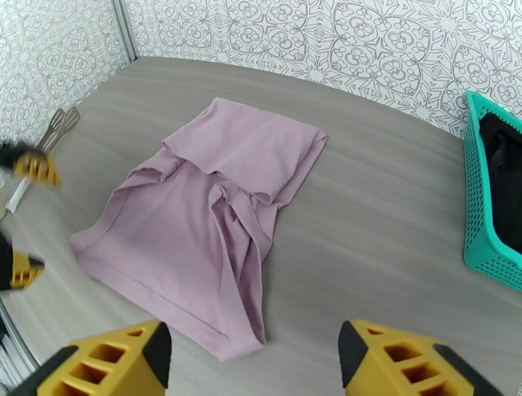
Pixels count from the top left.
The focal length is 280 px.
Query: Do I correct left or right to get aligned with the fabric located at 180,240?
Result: left
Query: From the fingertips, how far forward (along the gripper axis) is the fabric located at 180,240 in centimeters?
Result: roughly 21.6 cm
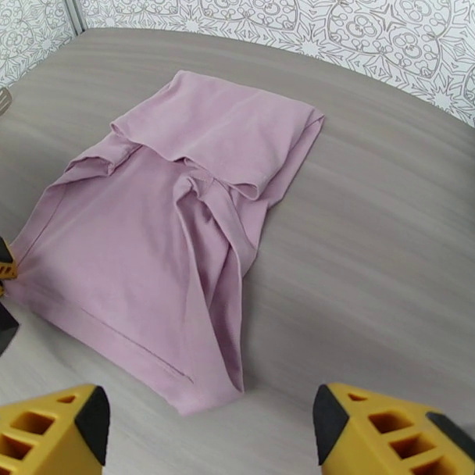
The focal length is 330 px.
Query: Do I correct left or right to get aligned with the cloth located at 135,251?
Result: left
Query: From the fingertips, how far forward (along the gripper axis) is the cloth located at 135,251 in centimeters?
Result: roughly 20.7 cm
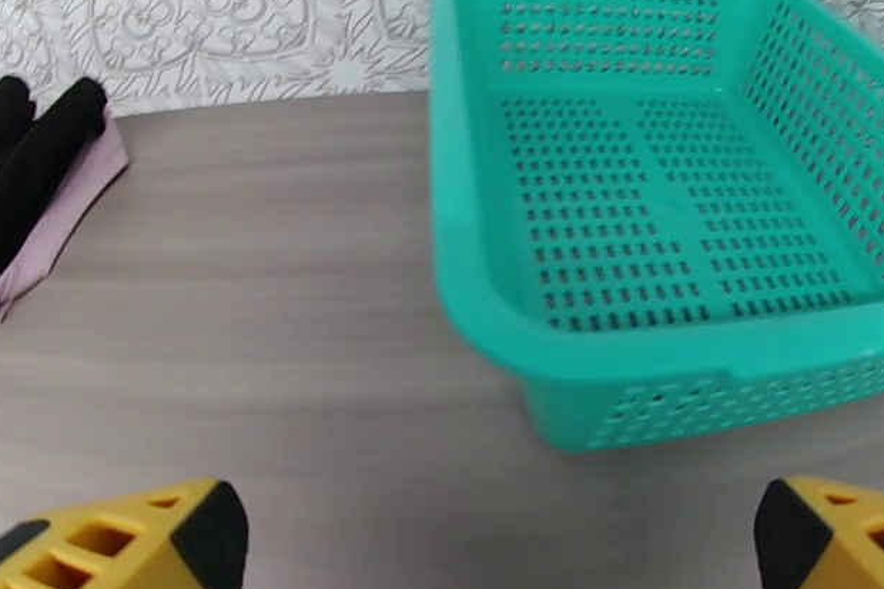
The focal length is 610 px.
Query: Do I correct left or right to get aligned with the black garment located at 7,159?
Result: left
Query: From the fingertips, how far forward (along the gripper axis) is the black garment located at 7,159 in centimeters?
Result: roughly 18.9 cm
